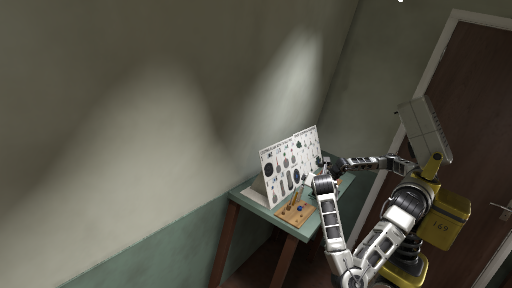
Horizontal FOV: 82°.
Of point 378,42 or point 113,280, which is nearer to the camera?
point 113,280

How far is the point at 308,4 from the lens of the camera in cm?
148.1

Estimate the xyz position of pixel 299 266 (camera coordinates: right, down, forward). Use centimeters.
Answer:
(35.1, 98.9, 237.2)

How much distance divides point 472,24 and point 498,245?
1.41 meters

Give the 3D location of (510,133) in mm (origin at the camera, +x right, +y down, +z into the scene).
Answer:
(1533, -63, 1769)

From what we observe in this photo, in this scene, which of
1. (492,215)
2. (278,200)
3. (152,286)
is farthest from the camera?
(492,215)

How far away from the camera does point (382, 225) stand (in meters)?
0.92

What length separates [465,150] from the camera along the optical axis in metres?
1.90

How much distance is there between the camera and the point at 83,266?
35.24 inches

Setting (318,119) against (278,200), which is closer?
(278,200)

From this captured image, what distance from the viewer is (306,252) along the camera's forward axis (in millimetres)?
2550

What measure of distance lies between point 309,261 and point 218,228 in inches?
45.86

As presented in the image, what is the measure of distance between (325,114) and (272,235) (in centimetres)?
114.0

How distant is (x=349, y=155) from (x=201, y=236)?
143.7cm

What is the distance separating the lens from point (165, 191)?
3.585ft

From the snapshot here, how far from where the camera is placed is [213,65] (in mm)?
1041

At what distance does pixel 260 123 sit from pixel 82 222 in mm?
948

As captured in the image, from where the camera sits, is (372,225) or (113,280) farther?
(372,225)

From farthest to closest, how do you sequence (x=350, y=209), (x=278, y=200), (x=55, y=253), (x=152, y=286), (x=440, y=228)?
(x=350, y=209) > (x=278, y=200) > (x=152, y=286) > (x=440, y=228) > (x=55, y=253)

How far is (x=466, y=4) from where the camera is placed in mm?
1837

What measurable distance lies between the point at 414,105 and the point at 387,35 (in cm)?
128.2

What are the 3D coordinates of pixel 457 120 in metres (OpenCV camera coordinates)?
(1.298, -0.151, 1.891)

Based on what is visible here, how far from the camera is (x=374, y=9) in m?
2.10
